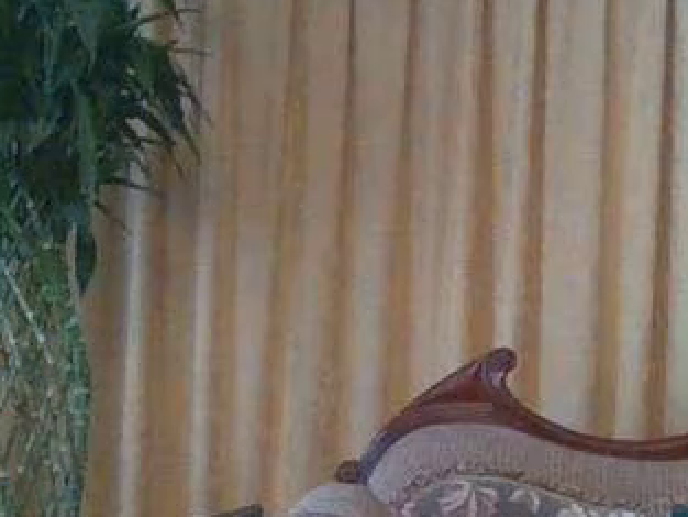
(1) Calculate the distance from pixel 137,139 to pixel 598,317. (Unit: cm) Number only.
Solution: 127
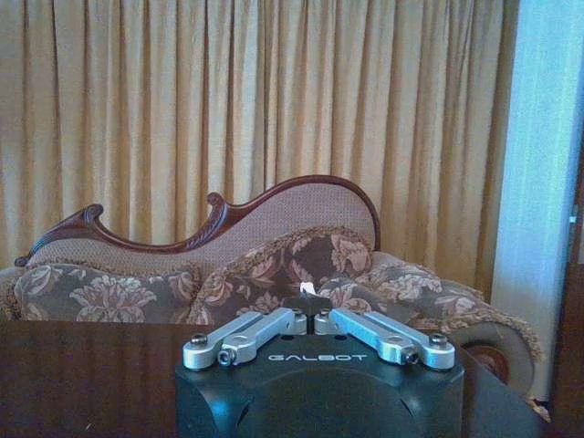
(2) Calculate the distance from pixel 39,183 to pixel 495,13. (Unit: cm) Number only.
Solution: 303
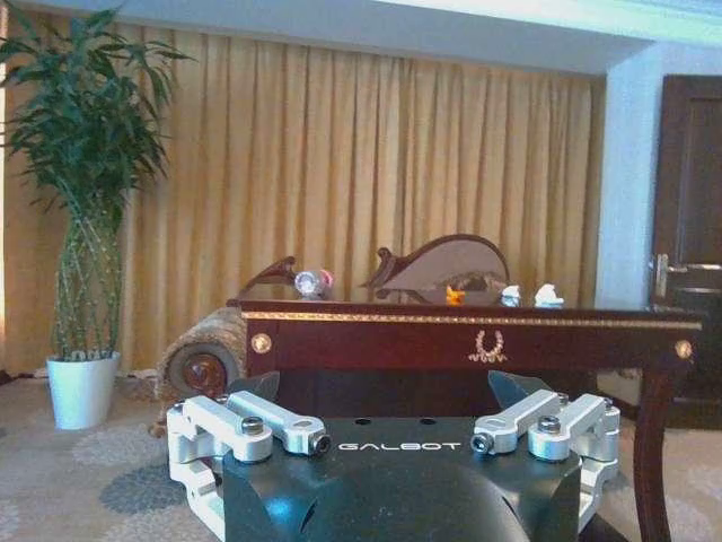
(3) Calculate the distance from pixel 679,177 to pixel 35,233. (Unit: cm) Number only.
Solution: 389
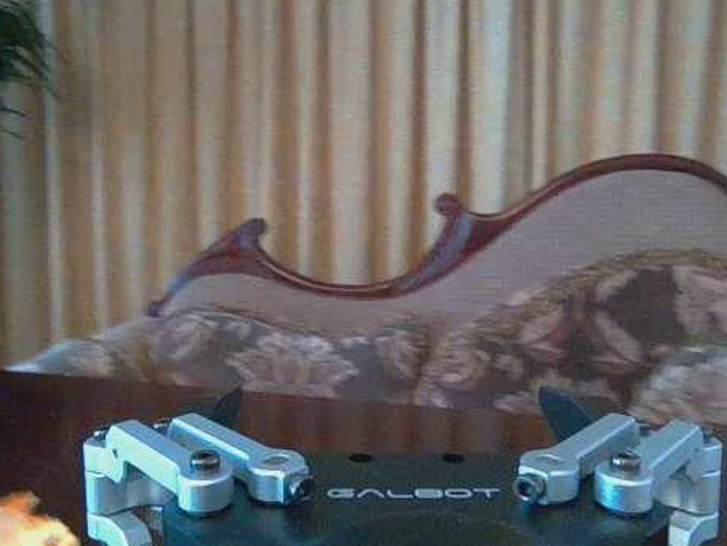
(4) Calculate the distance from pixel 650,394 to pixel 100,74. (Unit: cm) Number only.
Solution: 224
